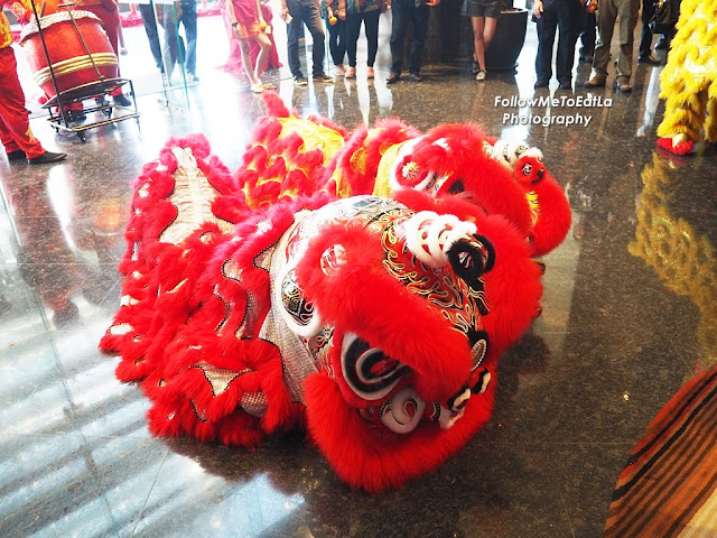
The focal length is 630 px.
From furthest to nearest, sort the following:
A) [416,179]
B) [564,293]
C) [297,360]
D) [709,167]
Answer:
[709,167] → [564,293] → [416,179] → [297,360]

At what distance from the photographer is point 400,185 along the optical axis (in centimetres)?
202

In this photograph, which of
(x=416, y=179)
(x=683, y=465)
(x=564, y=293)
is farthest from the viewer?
(x=564, y=293)

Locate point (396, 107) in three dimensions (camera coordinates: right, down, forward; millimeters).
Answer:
(298, -1285, 5023)

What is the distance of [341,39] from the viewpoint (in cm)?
605

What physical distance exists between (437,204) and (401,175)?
39cm

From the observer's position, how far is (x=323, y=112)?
16.3ft

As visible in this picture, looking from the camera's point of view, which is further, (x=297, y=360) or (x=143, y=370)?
(x=143, y=370)

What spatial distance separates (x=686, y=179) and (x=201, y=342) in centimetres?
284

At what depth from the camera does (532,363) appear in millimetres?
2049

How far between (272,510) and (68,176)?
2995 millimetres

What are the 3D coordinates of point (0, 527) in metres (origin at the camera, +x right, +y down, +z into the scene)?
(-0.86, 0.62, 1.52)

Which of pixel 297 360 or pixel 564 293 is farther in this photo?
pixel 564 293

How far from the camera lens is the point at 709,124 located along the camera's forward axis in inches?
149

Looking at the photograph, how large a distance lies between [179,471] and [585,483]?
3.43 ft

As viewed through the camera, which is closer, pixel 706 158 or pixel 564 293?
pixel 564 293

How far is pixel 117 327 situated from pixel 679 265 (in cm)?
221

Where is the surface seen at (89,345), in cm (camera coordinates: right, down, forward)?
(-93, 27, 219)

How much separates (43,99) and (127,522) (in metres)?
4.32

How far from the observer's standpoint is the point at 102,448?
68.8 inches

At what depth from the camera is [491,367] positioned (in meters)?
1.59

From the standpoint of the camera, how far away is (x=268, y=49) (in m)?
5.73

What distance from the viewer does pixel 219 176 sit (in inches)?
94.0
